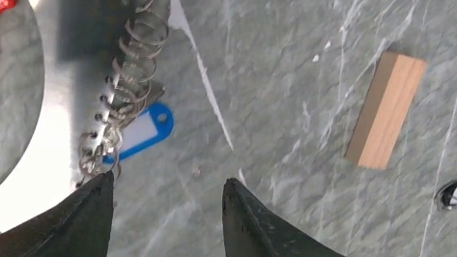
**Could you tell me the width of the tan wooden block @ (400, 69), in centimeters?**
2.8 cm

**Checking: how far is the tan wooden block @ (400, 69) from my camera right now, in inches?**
10.1 in

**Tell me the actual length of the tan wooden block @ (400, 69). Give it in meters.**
0.074 m

